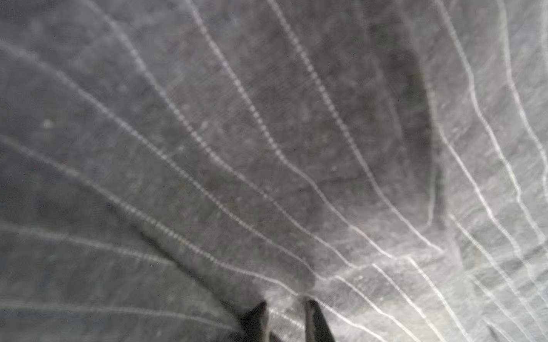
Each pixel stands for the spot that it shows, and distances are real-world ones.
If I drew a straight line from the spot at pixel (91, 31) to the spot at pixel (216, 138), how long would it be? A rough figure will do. 3 cm
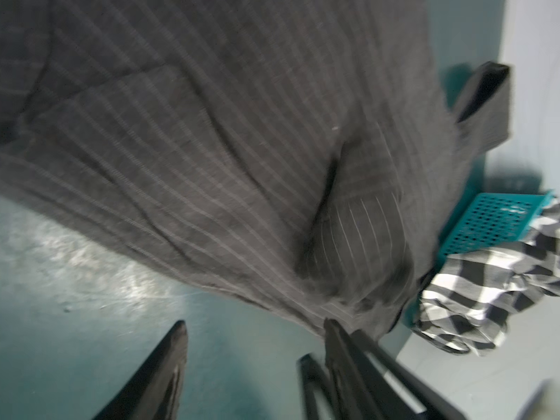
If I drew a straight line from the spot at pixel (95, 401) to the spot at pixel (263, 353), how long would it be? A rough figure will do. 17 cm
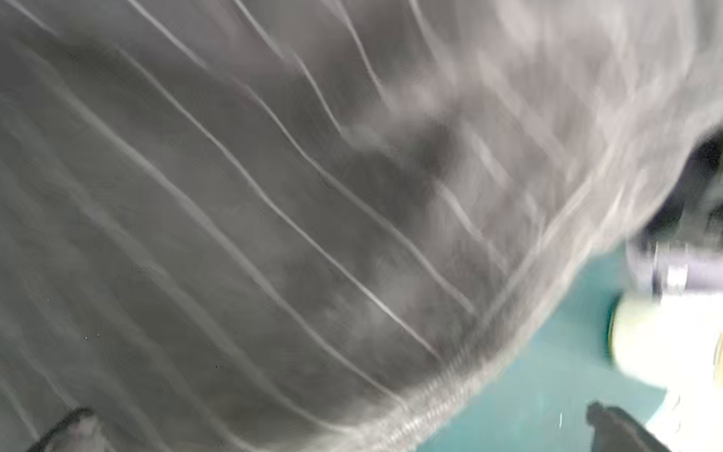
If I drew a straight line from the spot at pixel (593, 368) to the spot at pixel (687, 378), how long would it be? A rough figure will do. 7 cm
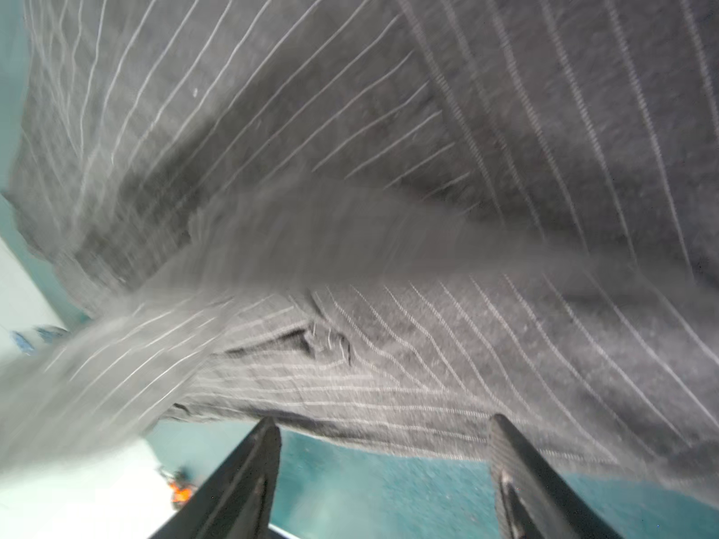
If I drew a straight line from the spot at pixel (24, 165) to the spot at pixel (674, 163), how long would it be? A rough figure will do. 54 cm
